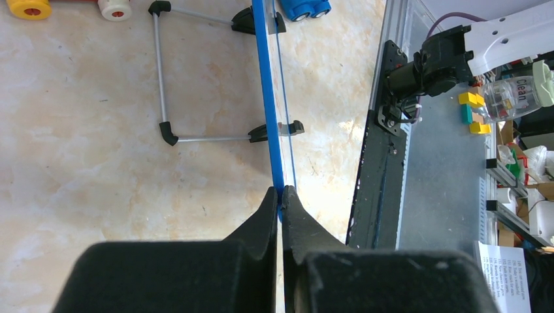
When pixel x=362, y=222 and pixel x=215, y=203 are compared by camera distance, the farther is pixel x=362, y=222.
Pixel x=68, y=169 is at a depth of 24.1 cm.
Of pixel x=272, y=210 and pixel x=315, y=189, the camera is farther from pixel x=315, y=189.
